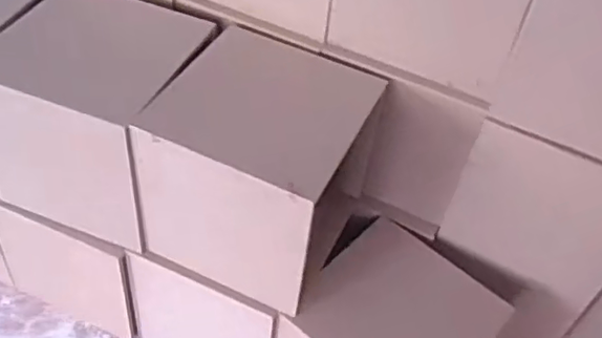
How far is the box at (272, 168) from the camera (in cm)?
39.4
